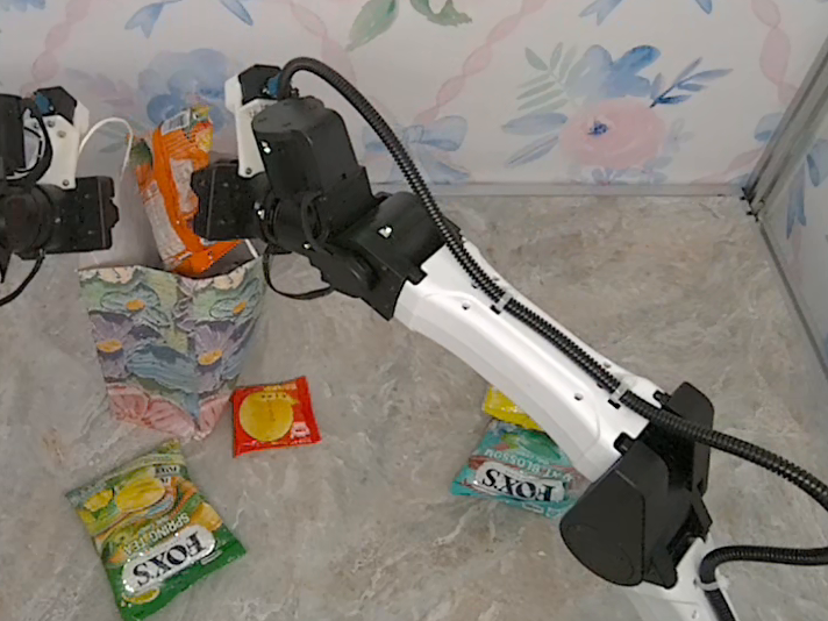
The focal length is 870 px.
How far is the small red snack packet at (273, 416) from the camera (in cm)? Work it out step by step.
Opposite edges: (230, 424), (316, 409)
Physical size: about 10.1 cm
Size in the image = sqrt((316 - 230)^2 + (424 - 409)^2) = 87 px
Distance from the camera = focal length * physical size / size in the image = 870 * 10.1 / 87 = 101.0 cm
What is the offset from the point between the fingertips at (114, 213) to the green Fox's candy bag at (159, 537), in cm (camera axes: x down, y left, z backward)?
32.9, -4.4, -0.9
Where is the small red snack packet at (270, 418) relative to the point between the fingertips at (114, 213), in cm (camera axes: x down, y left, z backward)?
22.4, -15.3, -11.5
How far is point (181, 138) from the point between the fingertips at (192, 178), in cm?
3.9
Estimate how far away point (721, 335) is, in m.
1.079
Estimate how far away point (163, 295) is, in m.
0.825
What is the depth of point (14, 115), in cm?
68.9
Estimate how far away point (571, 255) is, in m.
1.159
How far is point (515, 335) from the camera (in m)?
0.577
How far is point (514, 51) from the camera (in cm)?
109.6
